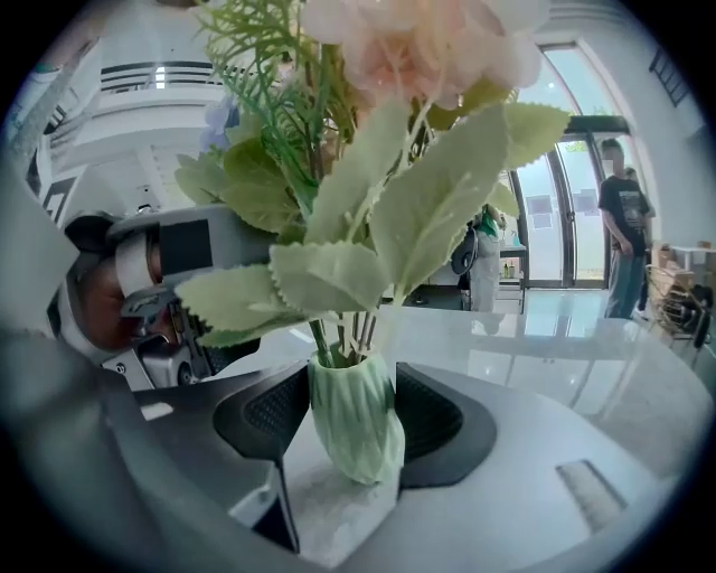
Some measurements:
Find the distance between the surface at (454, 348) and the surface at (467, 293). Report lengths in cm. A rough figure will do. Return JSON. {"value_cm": 274}
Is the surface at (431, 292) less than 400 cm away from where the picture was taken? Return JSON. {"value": true}
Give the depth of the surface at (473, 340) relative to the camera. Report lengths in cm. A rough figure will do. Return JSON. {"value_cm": 26}
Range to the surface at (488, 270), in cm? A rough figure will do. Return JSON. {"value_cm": 148}
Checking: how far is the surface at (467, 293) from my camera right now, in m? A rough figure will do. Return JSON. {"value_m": 2.44}
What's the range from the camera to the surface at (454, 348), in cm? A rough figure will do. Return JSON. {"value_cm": 25}
